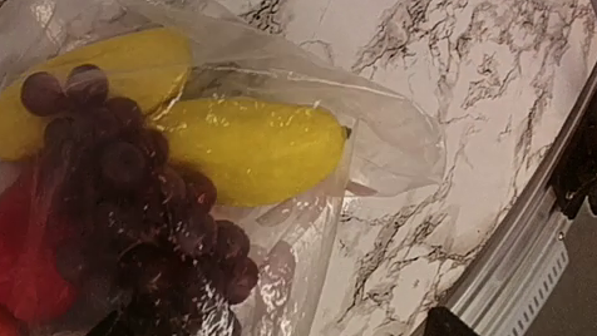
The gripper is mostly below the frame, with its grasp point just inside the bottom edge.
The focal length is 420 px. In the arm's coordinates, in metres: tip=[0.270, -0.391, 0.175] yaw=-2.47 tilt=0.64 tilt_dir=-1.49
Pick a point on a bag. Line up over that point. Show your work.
Bag: at (164, 162)
Spot straight below the gripper: (201, 256)
Error right in the image ≈ -0.013 m
Error up in the image ≈ 0.041 m
Image right, in the arm's axes = (cos(yaw), sin(yaw)) = (cos(-2.47), sin(-2.47)) = (-0.783, -0.622)
Image up, in the arm's axes = (-sin(yaw), cos(yaw)) = (0.622, -0.783)
Move = error right × image right + error up × image up = -0.013 × (-0.783, -0.622) + 0.041 × (0.622, -0.783) = (0.036, -0.024) m
New position = tip + move = (0.270, -0.391) + (0.036, -0.024) = (0.306, -0.415) m
Distance to move = √(0.036² + (-0.024)²) = 0.043 m
Lined up already (within 0.02 m)? 0.043 ≥ 0.02, so no
